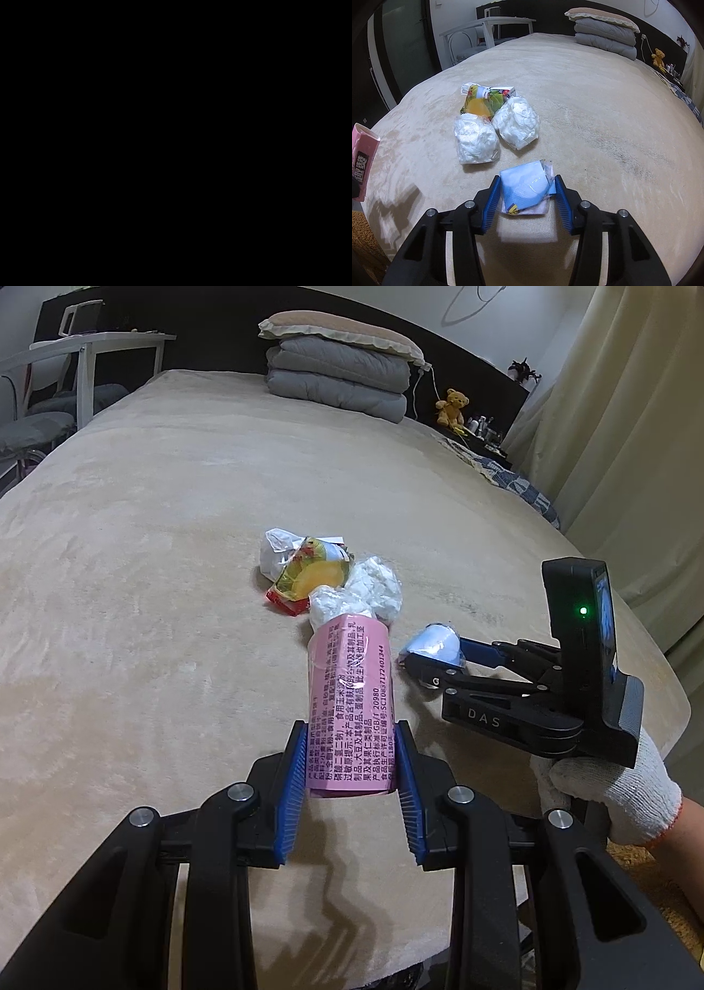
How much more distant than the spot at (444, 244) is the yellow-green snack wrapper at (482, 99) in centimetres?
9.2 centimeters
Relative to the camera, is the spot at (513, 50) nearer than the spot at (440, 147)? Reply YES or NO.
NO
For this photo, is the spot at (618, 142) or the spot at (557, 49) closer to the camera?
the spot at (618, 142)
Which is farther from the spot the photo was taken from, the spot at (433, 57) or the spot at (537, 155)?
the spot at (433, 57)
